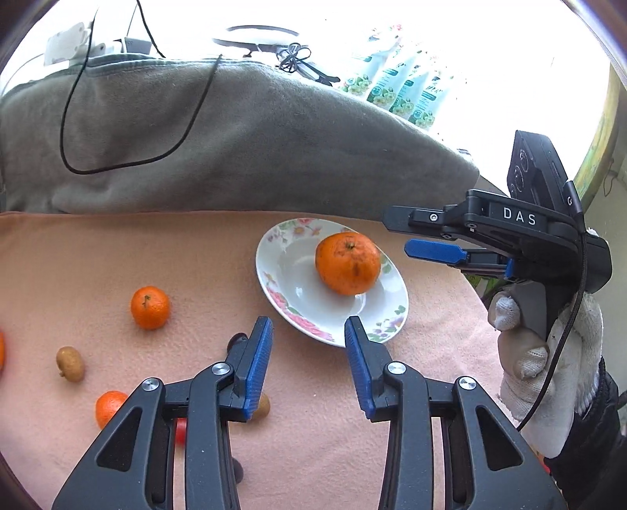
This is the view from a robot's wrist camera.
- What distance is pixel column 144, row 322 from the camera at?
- 6.3 inches
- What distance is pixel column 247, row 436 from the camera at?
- 5.6 inches
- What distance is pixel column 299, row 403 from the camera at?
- 6.9 inches
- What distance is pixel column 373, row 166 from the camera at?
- 12.2 inches
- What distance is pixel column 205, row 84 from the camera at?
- 6.8 inches
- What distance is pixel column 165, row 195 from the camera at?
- 9.0 inches
